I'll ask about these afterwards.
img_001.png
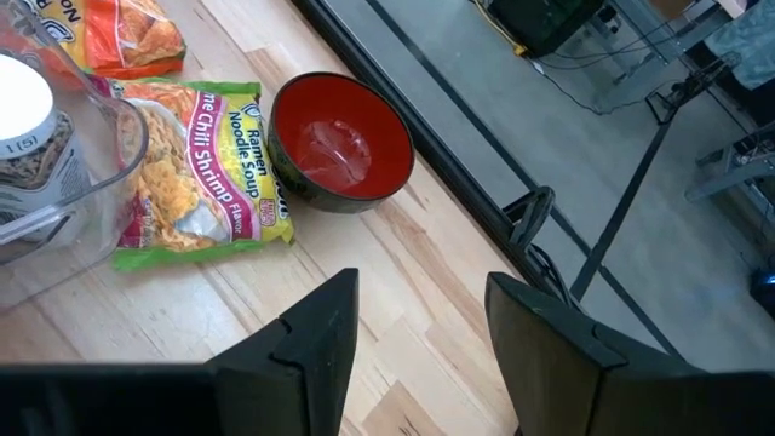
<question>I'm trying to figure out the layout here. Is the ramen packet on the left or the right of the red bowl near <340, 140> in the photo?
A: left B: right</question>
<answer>A</answer>
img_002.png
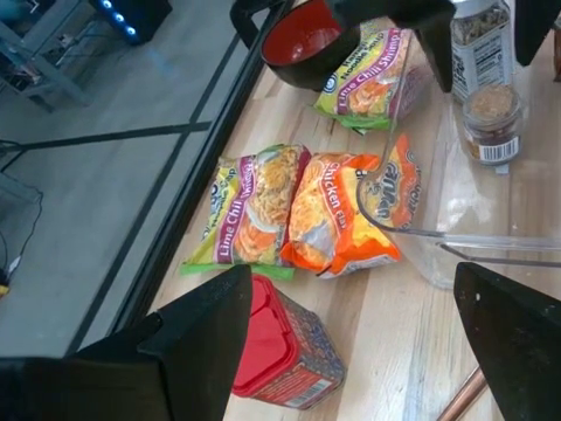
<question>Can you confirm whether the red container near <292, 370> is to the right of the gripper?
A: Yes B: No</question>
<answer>B</answer>
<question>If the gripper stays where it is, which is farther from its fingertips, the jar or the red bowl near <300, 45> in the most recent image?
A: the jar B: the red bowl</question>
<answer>B</answer>
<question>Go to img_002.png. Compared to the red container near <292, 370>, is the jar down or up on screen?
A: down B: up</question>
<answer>B</answer>
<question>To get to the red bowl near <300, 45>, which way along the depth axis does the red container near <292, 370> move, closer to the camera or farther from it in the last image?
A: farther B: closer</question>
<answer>A</answer>
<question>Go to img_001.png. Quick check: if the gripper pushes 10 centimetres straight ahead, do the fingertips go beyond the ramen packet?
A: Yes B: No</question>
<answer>B</answer>
